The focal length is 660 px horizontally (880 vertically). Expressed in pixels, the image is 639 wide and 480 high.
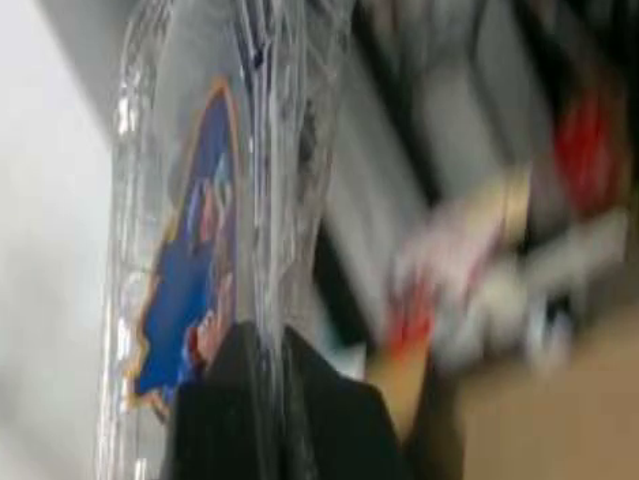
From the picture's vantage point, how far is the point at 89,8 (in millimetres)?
703

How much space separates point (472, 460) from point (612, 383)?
0.382ft

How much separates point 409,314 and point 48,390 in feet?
1.845

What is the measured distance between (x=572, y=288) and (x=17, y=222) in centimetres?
77.9

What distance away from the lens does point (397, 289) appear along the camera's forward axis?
1.158 meters

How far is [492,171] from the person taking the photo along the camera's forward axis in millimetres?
1668

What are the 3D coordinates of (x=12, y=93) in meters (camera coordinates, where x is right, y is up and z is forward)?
(-0.324, 0.117, 0.671)

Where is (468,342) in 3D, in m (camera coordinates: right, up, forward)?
(0.209, -0.115, 0.995)

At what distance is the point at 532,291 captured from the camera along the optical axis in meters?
1.031

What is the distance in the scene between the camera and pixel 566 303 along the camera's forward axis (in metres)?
1.036

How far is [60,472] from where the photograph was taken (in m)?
0.840

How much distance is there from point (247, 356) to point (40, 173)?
0.646 metres

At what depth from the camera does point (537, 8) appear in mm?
2351

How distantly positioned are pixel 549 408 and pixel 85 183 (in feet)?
1.561

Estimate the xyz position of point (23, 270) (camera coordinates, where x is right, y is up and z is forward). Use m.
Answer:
(-0.351, -0.026, 0.742)

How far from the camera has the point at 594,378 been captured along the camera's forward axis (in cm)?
57.8

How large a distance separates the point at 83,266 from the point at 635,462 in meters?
0.543

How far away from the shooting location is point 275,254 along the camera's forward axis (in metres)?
0.139
